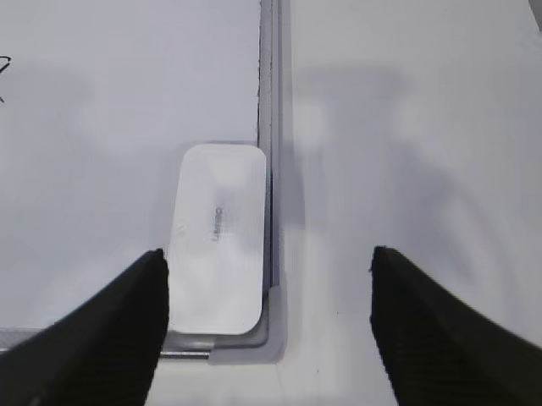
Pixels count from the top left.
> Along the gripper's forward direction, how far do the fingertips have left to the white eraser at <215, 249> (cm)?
Approx. 12.7 centimetres.
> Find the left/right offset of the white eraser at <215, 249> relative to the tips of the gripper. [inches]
Looks like 1.3 inches left.
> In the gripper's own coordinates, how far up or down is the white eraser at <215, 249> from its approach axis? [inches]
The gripper should go 2.9 inches down.
